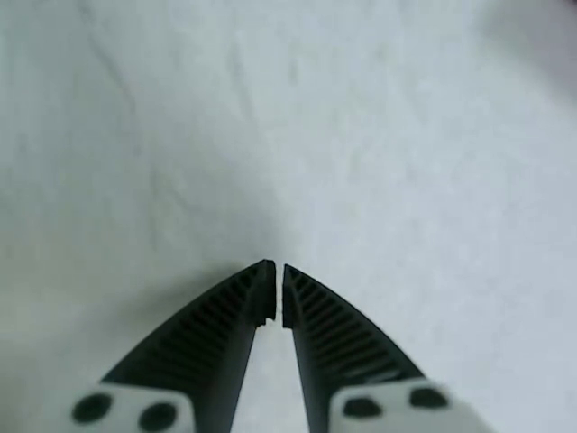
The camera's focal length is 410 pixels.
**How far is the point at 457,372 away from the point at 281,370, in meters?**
It's about 0.065 meters.

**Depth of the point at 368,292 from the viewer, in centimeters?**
About 14.3 centimeters.

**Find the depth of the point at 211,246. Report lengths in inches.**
About 5.3 inches from the camera.

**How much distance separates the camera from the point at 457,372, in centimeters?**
The point at 457,372 sits about 15.0 centimeters away.

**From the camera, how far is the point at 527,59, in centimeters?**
The depth is 15.1 centimeters.

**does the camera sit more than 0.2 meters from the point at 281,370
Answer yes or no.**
no

